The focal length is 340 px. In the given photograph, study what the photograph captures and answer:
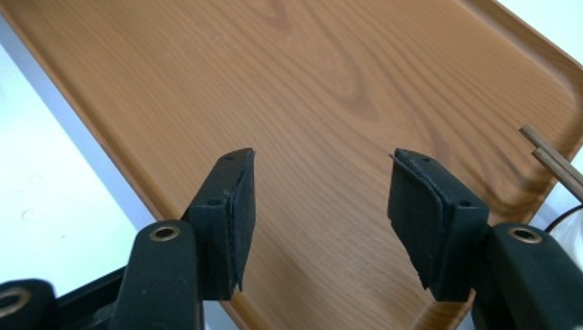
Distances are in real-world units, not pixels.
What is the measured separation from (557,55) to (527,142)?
8.1 cm

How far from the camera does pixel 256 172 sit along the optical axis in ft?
0.522

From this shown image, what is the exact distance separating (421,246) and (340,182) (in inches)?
3.25

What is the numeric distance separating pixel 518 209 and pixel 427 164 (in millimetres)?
118

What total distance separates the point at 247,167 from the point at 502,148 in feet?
0.549

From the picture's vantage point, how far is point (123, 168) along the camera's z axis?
138 mm

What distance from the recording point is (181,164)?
155 millimetres

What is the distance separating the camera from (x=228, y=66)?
0.184 m

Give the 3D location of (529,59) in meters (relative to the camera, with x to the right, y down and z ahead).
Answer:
(0.165, -0.073, 0.231)

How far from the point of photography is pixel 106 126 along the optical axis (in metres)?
0.156

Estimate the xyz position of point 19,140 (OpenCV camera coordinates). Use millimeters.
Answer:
(-118, -11, 147)

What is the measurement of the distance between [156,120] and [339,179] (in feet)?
0.302

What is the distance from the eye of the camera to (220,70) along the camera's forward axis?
182 millimetres

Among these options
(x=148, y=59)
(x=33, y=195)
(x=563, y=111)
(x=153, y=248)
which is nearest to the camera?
(x=153, y=248)

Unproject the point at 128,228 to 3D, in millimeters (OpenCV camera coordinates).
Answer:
(-67, 26, 139)

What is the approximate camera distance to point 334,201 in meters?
0.160

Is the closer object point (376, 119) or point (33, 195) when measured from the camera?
point (33, 195)

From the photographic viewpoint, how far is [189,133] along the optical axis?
0.162 meters

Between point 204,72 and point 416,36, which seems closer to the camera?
point 204,72

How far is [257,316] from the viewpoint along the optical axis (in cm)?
13.2

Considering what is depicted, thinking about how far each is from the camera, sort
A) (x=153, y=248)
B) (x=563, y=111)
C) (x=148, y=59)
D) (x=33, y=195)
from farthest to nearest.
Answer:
(x=563, y=111)
(x=148, y=59)
(x=33, y=195)
(x=153, y=248)

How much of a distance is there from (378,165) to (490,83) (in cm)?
10.7
